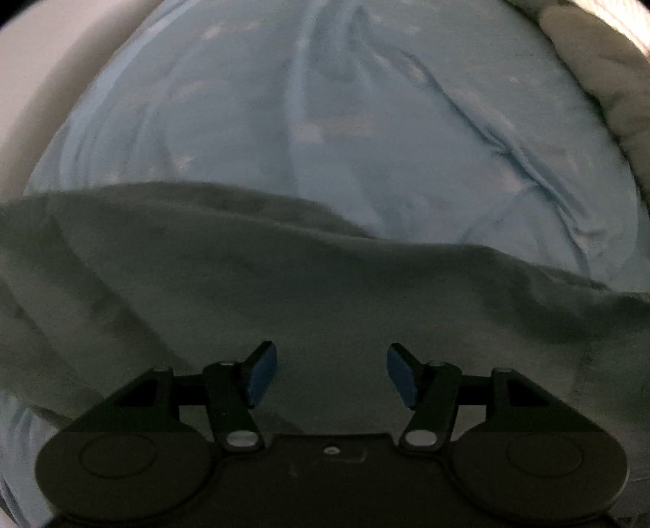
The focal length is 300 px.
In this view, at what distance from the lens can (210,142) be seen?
0.220 m

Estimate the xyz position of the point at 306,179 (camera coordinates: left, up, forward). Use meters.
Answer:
(0.016, 0.075, 0.216)

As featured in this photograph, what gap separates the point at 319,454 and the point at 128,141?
0.980 ft

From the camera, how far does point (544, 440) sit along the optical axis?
0.049 meters

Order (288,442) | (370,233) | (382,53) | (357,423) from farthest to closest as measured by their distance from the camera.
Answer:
(382,53), (370,233), (357,423), (288,442)

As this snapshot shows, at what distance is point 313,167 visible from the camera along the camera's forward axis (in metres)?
0.219

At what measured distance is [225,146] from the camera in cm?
22.0

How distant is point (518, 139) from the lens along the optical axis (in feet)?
0.808

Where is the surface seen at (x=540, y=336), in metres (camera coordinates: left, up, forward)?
(-0.163, -0.044, 0.188)

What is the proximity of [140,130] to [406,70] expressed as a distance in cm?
27.5

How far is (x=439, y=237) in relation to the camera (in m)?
0.213

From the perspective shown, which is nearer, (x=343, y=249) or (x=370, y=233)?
(x=343, y=249)

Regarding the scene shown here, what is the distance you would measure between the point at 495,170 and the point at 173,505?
0.992 ft

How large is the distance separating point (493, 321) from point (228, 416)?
0.599 ft

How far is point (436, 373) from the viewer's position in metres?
0.092

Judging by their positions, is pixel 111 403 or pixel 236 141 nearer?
pixel 111 403

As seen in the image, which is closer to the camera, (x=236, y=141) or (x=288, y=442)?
(x=288, y=442)

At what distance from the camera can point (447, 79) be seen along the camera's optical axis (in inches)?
10.18

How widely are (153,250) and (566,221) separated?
0.359 m

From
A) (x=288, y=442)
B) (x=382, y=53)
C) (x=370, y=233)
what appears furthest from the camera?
(x=382, y=53)

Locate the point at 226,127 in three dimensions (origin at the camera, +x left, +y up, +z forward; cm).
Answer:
(8.7, 13.1, 22.5)

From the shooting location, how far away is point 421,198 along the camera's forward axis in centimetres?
21.9

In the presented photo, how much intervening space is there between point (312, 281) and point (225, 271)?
0.050 meters
